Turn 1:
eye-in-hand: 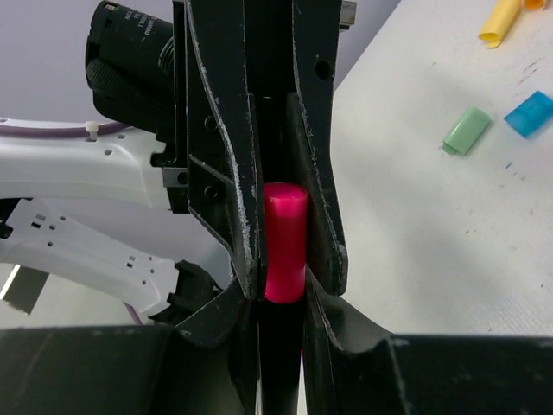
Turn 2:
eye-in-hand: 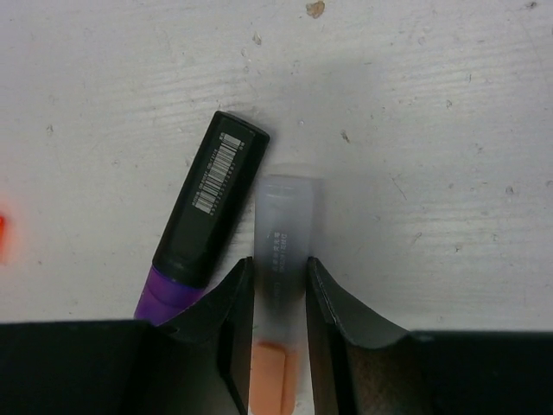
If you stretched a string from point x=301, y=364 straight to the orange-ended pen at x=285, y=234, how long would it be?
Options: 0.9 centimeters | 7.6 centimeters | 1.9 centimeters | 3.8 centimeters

7.6 centimeters

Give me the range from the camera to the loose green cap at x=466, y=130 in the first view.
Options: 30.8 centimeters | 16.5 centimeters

30.8 centimeters

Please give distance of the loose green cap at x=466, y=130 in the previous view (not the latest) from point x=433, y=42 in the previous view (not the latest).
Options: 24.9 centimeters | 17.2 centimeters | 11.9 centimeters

17.2 centimeters

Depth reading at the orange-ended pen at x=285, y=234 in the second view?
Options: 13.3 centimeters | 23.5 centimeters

13.3 centimeters

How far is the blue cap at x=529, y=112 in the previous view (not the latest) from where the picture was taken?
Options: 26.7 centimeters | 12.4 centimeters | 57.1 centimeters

26.7 centimeters

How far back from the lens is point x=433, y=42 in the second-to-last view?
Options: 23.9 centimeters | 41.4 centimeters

41.4 centimeters

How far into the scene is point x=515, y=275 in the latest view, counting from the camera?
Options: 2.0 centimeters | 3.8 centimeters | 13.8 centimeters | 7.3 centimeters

13.8 centimeters

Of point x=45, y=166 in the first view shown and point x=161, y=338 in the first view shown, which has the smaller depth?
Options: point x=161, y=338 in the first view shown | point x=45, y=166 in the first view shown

point x=161, y=338 in the first view shown

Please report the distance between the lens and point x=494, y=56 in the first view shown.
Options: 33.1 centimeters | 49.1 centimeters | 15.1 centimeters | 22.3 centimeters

33.1 centimeters

